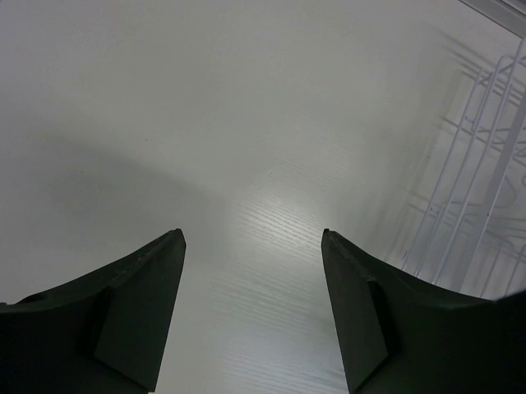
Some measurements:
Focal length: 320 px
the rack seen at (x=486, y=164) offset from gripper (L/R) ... Right by 27.1 centimeters.
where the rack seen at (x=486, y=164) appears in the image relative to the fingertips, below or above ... Above.
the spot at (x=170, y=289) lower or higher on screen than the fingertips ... Lower.
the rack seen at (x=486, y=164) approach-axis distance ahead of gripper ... 19.1 centimeters.
